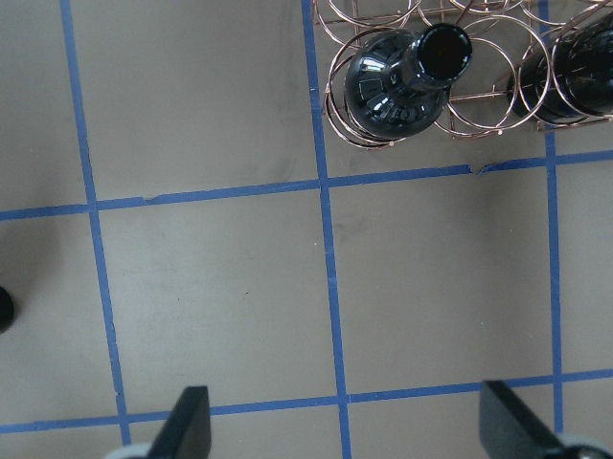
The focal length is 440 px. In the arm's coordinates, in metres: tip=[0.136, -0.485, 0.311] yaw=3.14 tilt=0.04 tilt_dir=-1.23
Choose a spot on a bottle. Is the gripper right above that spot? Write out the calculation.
Bottle: pixel (403, 72)
Spot straight below the gripper: (324, 267)
Gap right in the picture: about 0.043 m
Gap up in the picture: about 0.141 m
Picture right, in the arm's axes = (cos(yaw), sin(yaw)) = (cos(3.14), sin(3.14)) = (-1.000, 0.002)
Picture up, in the arm's axes = (-sin(yaw), cos(yaw)) = (-0.002, -1.000)
Move = gap right * picture right + gap up * picture up = 0.043 * (-1.000, 0.002) + 0.141 * (-0.002, -1.000) = (-0.043, -0.141) m
Goal = tip + move = (0.136, -0.485) + (-0.043, -0.141) = (0.093, -0.626) m
Distance to move = sqrt((-0.043)^2 + (-0.141)^2) = 0.147 m
Lined up (within 0.02 m)? 0.147 >= 0.02, so no
